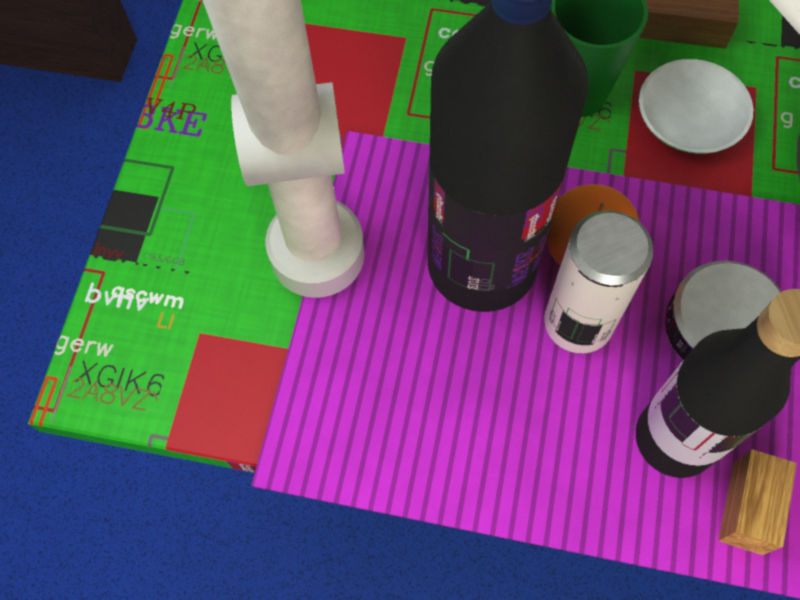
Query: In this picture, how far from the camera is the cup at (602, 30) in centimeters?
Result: 74.4 centimeters
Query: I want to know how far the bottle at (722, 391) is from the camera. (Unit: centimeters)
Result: 50.6 centimeters
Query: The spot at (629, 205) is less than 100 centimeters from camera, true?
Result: yes
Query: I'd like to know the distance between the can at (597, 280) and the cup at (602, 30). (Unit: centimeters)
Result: 28.0 centimeters
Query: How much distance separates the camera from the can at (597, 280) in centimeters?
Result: 56.5 centimeters
